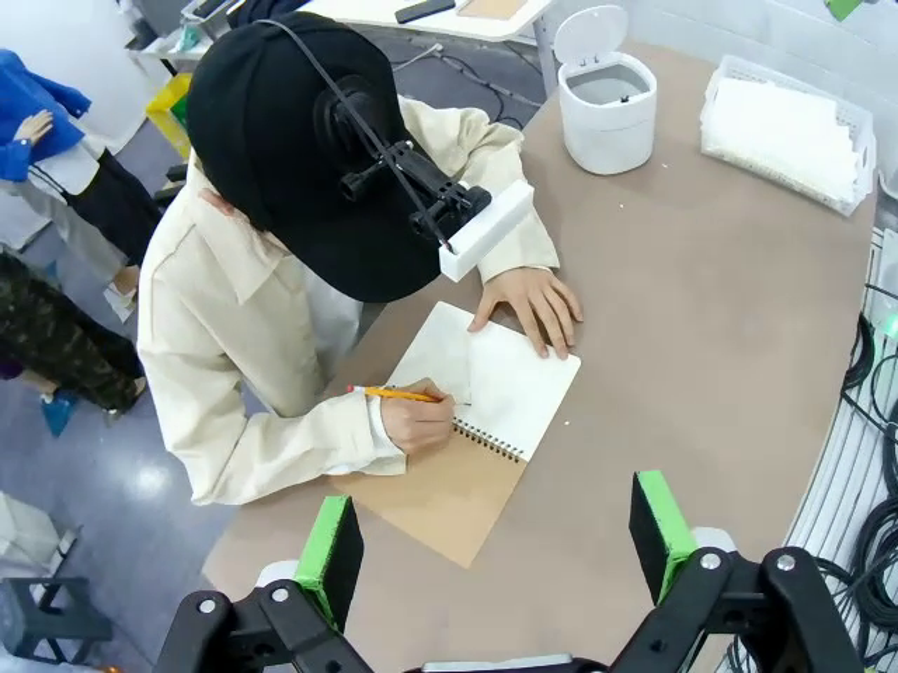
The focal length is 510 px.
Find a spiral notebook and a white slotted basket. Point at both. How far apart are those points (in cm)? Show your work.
Spiral notebook: at (446, 501), depth ≈ 57.0 cm
White slotted basket: at (852, 115), depth ≈ 59.2 cm
Gap in the image plane ≈ 88.2 cm
Depth gap = 59.2 - 57.0 = 2.2 cm
Straight-line distance = √(gap in the image plane² + depth gap²) = √(88.2² + 2.2²) = 88.2 cm
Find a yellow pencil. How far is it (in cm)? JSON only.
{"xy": [369, 391], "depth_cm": 57.3}
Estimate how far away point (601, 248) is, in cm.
66.1
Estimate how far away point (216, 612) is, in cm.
8.4
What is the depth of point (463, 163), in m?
0.702
